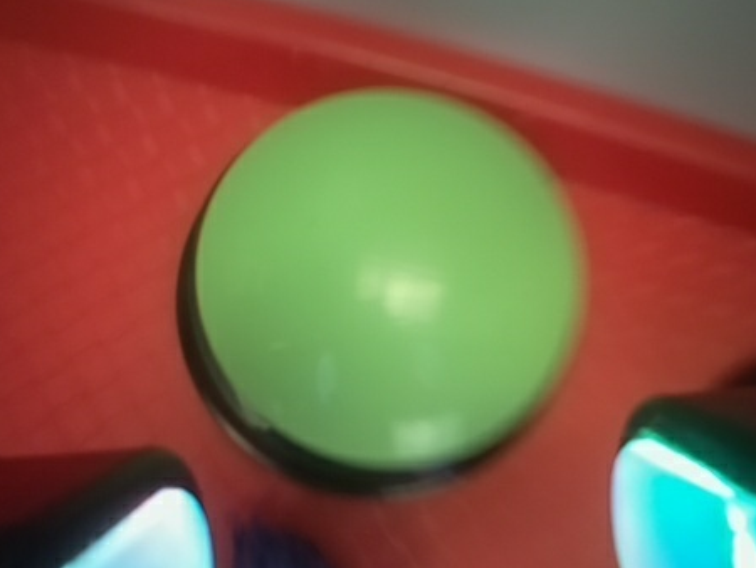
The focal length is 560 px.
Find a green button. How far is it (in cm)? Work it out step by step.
Position in the image: (390, 266)
Opposite edges: (195, 279), (582, 279)
Size in the image = 582 - 195 = 387 px
Real size ≈ 7.0 cm
Distance from the camera = focal length * real size / size in the image = 560 * 7.0 / 387 = 10.1 cm
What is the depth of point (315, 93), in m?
0.138
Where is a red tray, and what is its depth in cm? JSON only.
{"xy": [84, 94], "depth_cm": 13.3}
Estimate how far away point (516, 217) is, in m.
0.103
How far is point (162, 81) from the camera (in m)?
0.137
